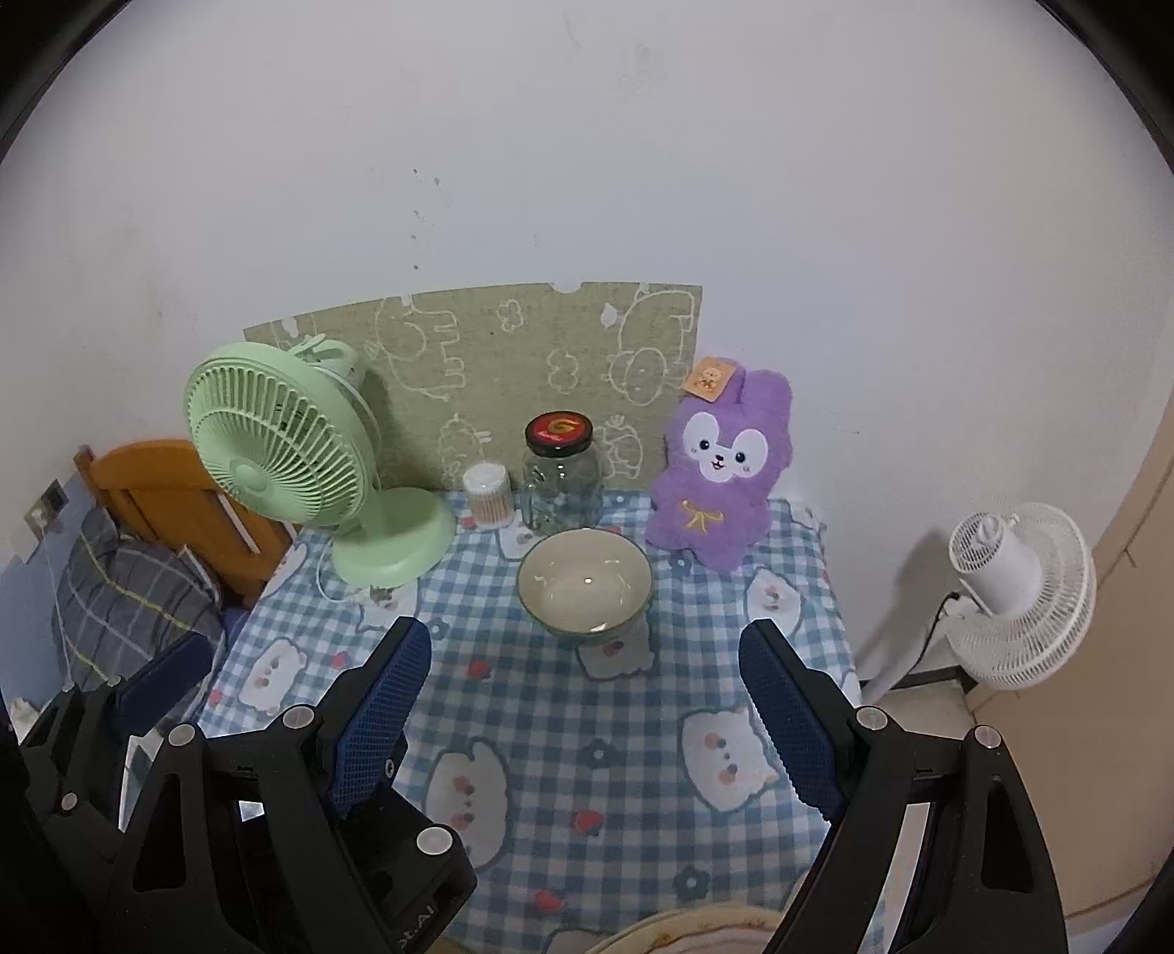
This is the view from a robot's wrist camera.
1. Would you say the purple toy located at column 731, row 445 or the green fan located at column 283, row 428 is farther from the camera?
purple toy
